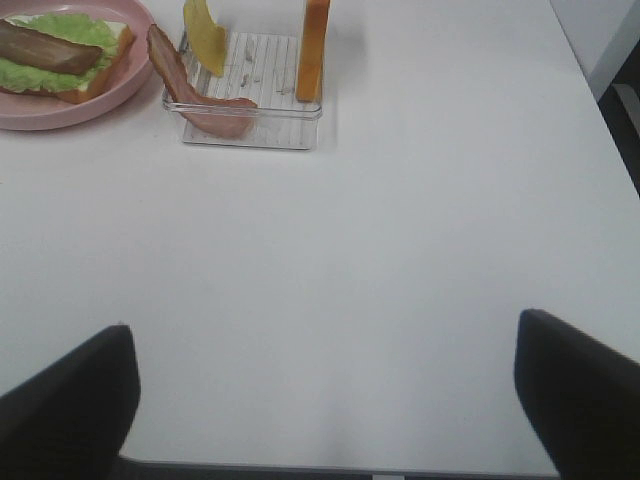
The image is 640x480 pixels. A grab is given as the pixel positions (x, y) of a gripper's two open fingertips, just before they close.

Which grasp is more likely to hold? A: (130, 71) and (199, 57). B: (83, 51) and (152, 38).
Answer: A

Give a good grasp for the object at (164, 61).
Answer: [[159, 81], [258, 92]]

